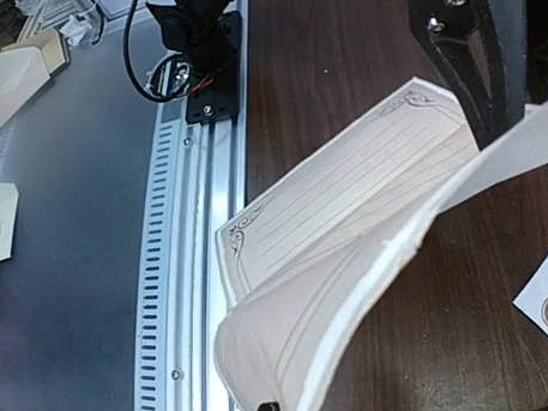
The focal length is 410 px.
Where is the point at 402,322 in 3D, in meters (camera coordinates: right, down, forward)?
(0.117, 0.107, 0.348)

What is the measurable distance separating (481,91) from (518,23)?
1.42 inches

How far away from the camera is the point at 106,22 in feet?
2.182

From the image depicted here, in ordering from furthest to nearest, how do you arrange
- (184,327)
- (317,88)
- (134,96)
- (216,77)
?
(134,96) → (216,77) → (317,88) → (184,327)

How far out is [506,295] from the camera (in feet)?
1.076

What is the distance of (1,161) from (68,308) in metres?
0.346

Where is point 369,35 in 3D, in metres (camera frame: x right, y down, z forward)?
(0.124, -0.220, 0.485)

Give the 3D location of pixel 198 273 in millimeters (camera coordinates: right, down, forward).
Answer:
(-80, 72, 422)

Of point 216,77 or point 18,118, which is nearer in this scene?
point 216,77

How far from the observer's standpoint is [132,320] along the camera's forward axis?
42.1 centimetres

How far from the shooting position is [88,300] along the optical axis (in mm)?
448

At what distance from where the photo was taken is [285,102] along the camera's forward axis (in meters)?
0.477

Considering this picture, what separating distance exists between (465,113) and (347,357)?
0.895ft

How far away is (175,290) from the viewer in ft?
1.382

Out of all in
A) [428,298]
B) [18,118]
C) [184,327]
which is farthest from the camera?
[18,118]

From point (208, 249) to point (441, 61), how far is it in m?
0.333

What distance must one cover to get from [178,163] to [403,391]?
13.99 inches

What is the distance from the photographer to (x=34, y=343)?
44.6cm

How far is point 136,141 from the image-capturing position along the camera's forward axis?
520 millimetres

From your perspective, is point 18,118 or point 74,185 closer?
point 74,185

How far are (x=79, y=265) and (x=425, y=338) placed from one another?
1.332 ft

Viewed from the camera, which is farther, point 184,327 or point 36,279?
point 36,279

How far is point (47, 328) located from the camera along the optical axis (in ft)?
1.472
